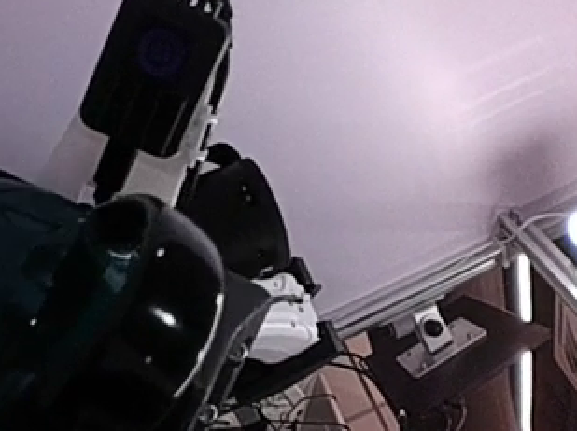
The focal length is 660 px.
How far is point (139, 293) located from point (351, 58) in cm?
61.3

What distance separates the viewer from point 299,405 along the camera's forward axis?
0.95 m

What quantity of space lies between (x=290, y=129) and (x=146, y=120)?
0.49m

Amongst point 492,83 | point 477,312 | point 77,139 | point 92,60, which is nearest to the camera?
point 77,139

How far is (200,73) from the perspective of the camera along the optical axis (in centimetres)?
20.2

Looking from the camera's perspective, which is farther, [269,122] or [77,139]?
[269,122]

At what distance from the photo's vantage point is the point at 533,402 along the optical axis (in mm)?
4763

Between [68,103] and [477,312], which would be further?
[477,312]

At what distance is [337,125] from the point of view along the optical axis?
700 millimetres

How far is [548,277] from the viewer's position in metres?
0.77

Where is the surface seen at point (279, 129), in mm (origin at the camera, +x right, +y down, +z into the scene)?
(-9, -88, 681)

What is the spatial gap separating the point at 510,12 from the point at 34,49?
1.642 ft

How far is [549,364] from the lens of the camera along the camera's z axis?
431.9cm

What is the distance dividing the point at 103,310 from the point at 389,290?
0.79 metres

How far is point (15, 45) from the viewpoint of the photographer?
547 millimetres

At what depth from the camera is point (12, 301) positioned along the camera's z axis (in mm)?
103

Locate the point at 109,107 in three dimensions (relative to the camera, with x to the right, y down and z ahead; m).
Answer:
(-0.056, -0.035, 0.203)

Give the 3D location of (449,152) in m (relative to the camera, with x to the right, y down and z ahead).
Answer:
(0.190, -0.076, 0.764)

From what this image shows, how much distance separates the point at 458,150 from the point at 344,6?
9.19 inches

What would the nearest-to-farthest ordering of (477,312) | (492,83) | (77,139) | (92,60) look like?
(77,139) → (92,60) → (492,83) → (477,312)

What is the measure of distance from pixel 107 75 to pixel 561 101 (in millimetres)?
710

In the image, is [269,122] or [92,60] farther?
[269,122]

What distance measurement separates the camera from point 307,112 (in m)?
0.68
